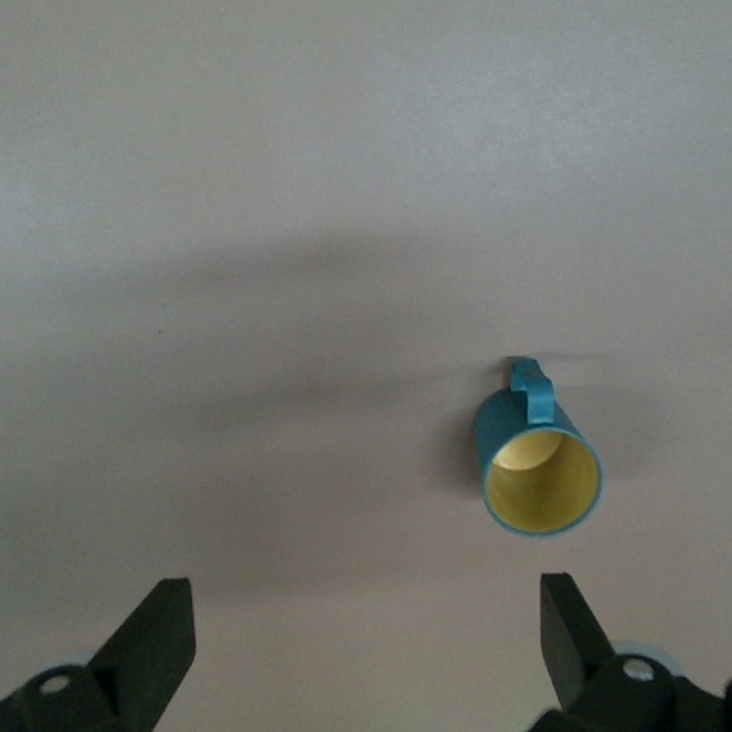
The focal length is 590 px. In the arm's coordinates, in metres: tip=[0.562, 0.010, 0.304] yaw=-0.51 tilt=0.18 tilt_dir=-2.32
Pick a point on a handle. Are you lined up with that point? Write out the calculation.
Handle: pixel (529, 380)
Going straight down, the gripper lands at: (407, 331)
Gap right in the picture ~ 0.085 m
Gap up in the picture ~ -0.020 m
Picture right, in the arm's axes = (cos(yaw), sin(yaw)) = (cos(-0.51), sin(-0.51)) = (0.873, -0.488)
Picture up, in the arm's axes = (-sin(yaw), cos(yaw)) = (0.488, 0.873)
Move = gap right * picture right + gap up * picture up = 0.085 * (0.873, -0.488) + (-0.020) * (0.488, 0.873) = (0.064, -0.059) m
New position = tip + move = (0.562, 0.010) + (0.064, -0.059) = (0.626, -0.049) m
Distance to move = sqrt(0.064**2 + (-0.059)**2) = 0.087 m
Lined up (within 0.02 m)? 0.087 >= 0.02, so no
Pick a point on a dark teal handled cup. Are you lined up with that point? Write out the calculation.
Dark teal handled cup: pixel (539, 465)
Going straight down, the gripper lands at: (407, 331)
Gap right in the picture ~ 0.106 m
Gap up in the picture ~ -0.112 m
Picture right, in the arm's axes = (cos(yaw), sin(yaw)) = (cos(-0.51), sin(-0.51)) = (0.873, -0.488)
Picture up, in the arm's axes = (-sin(yaw), cos(yaw)) = (0.488, 0.873)
Move = gap right * picture right + gap up * picture up = 0.106 * (0.873, -0.488) + (-0.112) * (0.488, 0.873) = (0.038, -0.150) m
New position = tip + move = (0.562, 0.010) + (0.038, -0.150) = (0.600, -0.140) m
Distance to move = sqrt(0.038**2 + (-0.150)**2) = 0.155 m
Lined up (within 0.02 m)? 0.155 >= 0.02, so no
